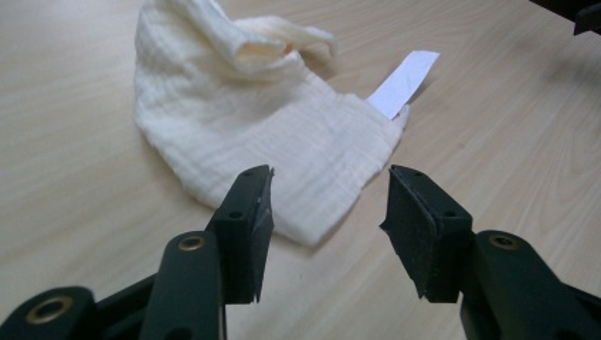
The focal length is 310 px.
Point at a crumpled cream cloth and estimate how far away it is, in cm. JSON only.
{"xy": [255, 121], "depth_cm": 22.8}
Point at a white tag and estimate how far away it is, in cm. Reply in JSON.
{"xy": [404, 81], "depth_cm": 28.0}
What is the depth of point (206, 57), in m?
0.21
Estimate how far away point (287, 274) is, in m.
0.17
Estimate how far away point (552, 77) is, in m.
0.34
